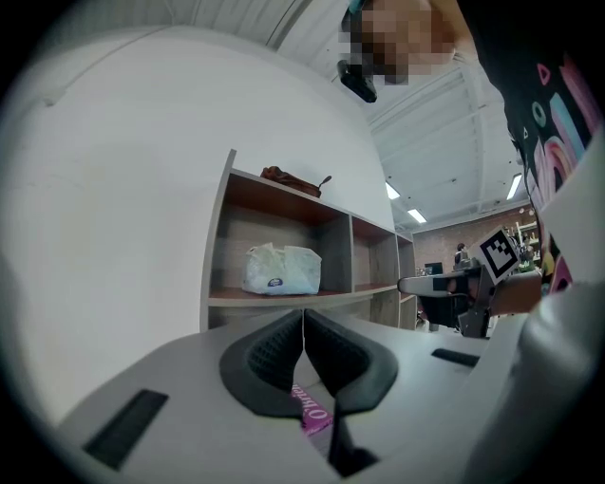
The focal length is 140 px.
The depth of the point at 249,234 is 35.9 cm.
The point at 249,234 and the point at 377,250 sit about 53.9 cm from each other.
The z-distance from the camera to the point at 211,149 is 31.9 cm.
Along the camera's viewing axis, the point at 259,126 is 41.6 cm out.
